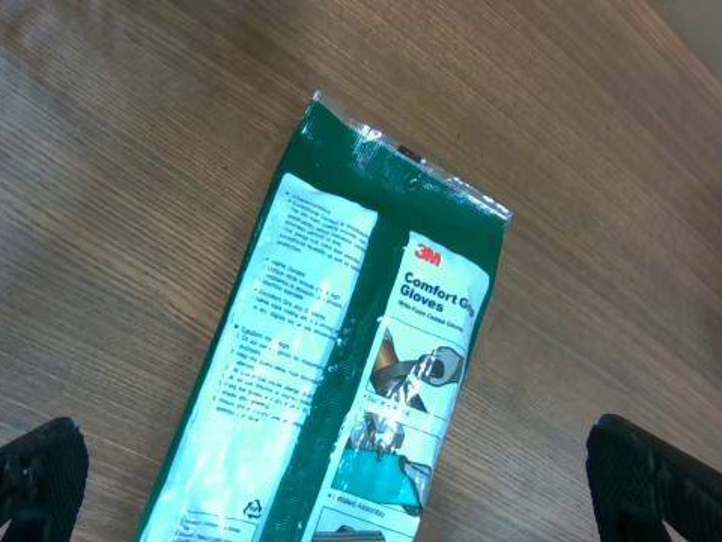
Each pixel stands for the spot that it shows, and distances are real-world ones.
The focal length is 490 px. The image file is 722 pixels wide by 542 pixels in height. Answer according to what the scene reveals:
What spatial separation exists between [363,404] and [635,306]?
8.65 inches

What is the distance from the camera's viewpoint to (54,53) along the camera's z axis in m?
0.207

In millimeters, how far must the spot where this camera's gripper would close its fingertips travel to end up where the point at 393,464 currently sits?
152

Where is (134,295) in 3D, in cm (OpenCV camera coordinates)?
(-10.0, 1.1, 21.0)

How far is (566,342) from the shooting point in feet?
1.021

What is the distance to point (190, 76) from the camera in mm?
231

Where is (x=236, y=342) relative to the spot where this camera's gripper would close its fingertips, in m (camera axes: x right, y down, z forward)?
(-0.051, -0.002, 0.122)

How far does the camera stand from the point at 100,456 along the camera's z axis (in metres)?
0.198

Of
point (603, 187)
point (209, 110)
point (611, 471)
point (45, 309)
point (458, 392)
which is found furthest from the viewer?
point (603, 187)

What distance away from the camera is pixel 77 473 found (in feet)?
0.289

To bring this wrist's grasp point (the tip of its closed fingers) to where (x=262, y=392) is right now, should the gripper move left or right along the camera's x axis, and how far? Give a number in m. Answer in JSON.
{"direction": "left", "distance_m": 0.039}

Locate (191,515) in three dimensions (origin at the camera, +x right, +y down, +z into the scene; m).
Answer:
(-0.071, 0.102, 0.199)

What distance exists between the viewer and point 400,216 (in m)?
0.258

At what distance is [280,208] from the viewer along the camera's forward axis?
23.4 centimetres

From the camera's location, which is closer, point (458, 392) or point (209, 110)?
point (209, 110)

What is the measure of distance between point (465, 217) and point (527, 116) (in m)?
0.092

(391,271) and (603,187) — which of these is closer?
(391,271)

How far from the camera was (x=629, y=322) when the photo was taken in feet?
1.104

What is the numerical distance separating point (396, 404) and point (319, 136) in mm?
140

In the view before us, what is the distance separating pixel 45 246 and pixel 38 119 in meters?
0.055

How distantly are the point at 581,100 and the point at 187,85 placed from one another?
26.2 centimetres

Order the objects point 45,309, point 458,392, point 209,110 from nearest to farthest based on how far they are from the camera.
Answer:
point 45,309, point 209,110, point 458,392

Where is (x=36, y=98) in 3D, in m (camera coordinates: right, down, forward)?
(-0.139, -0.074, 0.202)

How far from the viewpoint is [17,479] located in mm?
71

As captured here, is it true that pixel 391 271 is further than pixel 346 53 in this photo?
No

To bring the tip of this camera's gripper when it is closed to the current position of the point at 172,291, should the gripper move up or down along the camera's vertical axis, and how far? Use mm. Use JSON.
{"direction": "up", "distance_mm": 25}

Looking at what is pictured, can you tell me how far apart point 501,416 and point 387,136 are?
0.173 metres
